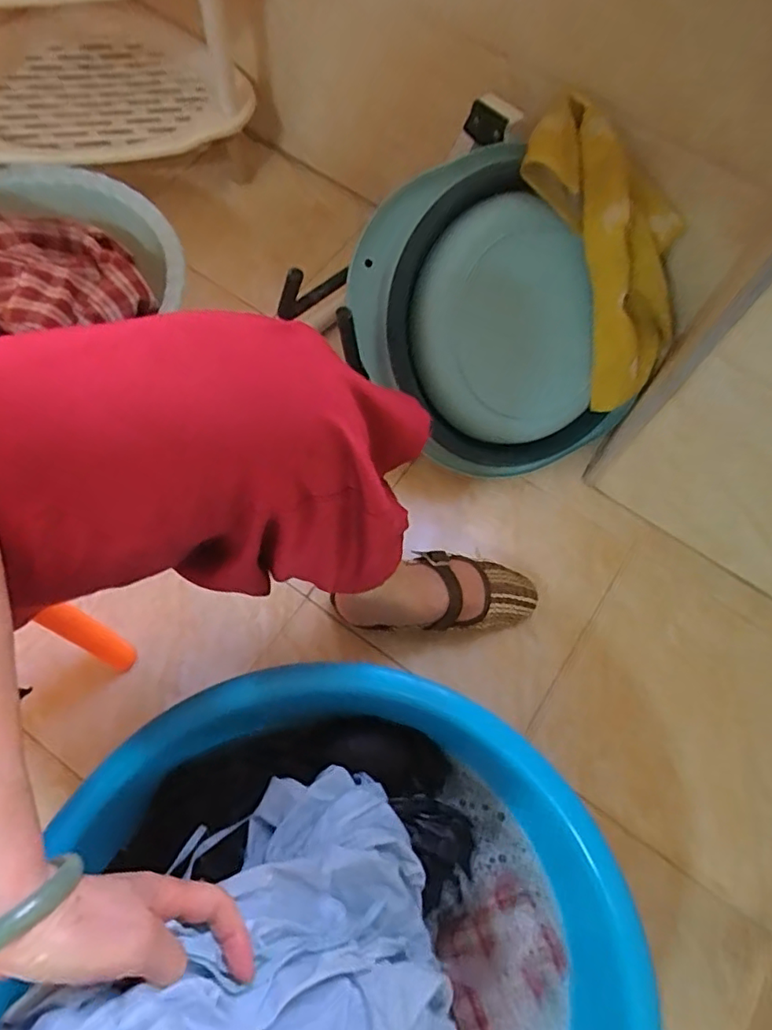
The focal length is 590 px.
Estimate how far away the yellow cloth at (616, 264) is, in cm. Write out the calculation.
Edge pixels: (560, 98), (646, 384)
True size ≈ 33.8 cm
Size in the image = √((646 - 560)² + (384 - 98)²) = 299 px
Depth = focal length × true size / size in the image = 590 × 33.8 / 299 = 66.7 cm
